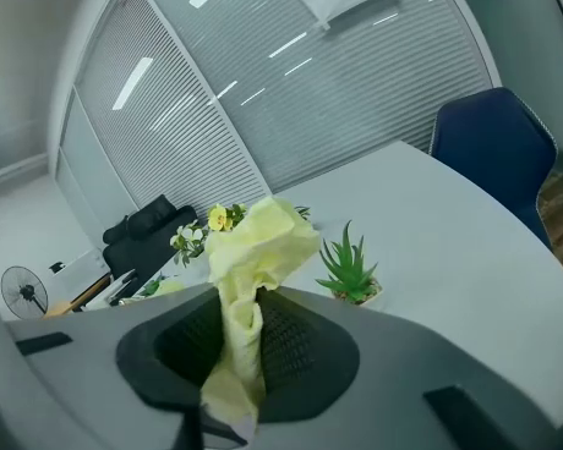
Check whether the cloth @ (249, 259) lies at a greater depth than the small plant @ (345, 269).
A: No
B: Yes
A: No

Please determine how far apart the cloth @ (249, 259) and the small plant @ (345, 269) are.
A: 2.4 inches
B: 8.9 inches
C: 4.6 inches
D: 16.9 inches
C: 4.6 inches

Work out how far the point at (260, 131) is from the point at (247, 56).
A: 13.1 inches
B: 20.6 inches
A: 13.1 inches

In this image, which is closer: the point at (203, 306) or the point at (247, 56)?
A: the point at (247, 56)
B: the point at (203, 306)
B: the point at (203, 306)

What's the straight distance from the point at (145, 181) over to the point at (203, 306)?
A: 54.6 inches
B: 14.0 inches
C: 27.6 inches
D: 107.8 inches
A: 54.6 inches

